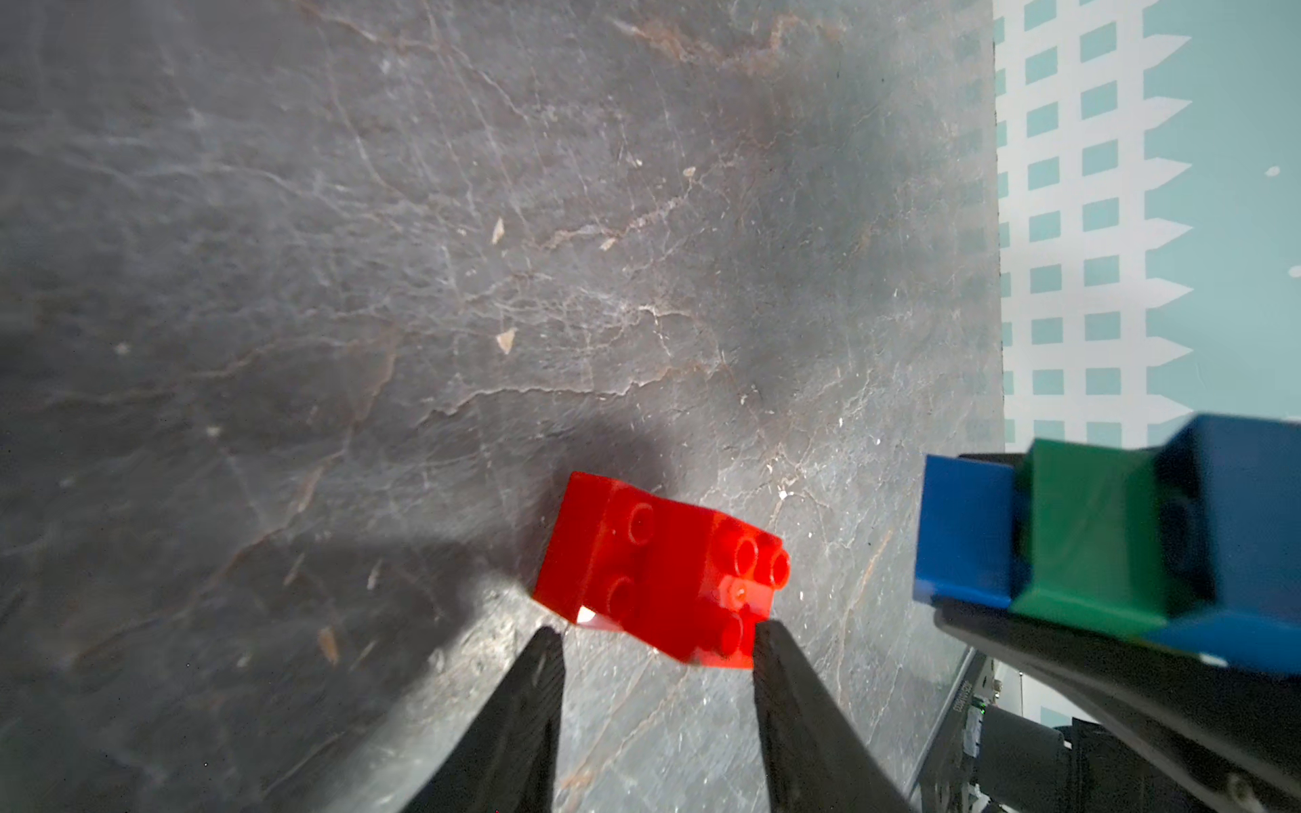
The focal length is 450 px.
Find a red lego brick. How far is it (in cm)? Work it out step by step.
Location: (657, 568)
Edge pixels: (551, 537), (770, 610)
Size in the image = √((770 − 551)² + (610 − 537)²) = 231 px
Physical size ≈ 6.0 cm
Distance = focal length × physical size / size in the image = 450 × 6.0 / 231 = 11.7 cm
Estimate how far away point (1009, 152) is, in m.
0.581
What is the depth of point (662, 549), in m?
0.111
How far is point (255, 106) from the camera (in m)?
0.079
